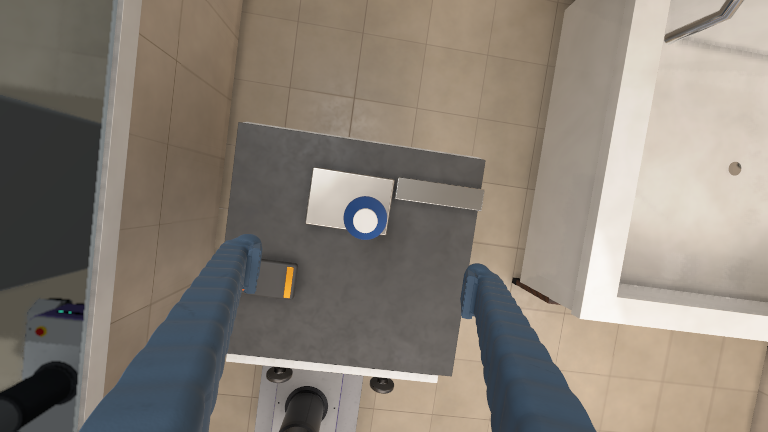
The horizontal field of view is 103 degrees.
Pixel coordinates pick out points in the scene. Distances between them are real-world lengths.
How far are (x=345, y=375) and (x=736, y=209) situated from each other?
2.147 m

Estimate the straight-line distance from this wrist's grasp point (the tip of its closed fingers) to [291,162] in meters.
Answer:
0.519

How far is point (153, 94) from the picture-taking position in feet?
3.319

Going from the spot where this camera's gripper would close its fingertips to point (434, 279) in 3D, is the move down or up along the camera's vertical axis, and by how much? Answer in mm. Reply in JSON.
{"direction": "down", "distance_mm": 106}

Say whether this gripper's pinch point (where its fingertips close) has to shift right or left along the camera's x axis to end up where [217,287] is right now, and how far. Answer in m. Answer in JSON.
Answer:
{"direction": "left", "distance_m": 0.065}

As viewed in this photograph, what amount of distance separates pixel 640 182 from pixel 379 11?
5.130 feet

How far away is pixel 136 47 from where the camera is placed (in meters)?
0.836

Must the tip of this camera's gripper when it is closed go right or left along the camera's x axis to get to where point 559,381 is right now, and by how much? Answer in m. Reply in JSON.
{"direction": "right", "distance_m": 0.082}

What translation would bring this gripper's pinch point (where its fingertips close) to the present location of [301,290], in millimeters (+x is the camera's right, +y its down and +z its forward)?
(-185, 129, 460)

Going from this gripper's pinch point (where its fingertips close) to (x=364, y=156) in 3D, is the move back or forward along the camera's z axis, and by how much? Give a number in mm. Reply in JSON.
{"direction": "forward", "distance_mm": 450}

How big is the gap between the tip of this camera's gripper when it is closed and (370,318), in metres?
0.517

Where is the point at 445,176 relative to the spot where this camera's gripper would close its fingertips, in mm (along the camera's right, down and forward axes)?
(173, -153, 465)

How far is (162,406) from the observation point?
7.1 cm

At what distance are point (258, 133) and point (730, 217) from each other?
222.4cm

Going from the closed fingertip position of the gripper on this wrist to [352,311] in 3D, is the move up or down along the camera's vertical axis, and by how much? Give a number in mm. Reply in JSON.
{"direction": "down", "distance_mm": 184}

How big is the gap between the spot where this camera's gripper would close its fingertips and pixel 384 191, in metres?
0.459

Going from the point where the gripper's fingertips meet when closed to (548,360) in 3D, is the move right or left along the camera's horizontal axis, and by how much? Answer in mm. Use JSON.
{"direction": "right", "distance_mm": 87}

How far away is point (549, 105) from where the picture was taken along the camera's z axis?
5.120ft

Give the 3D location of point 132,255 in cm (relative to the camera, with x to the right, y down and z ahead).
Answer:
(-83.5, 13.1, 101.7)

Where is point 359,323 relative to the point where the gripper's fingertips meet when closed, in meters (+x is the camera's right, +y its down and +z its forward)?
(-0.042, 0.216, 0.474)
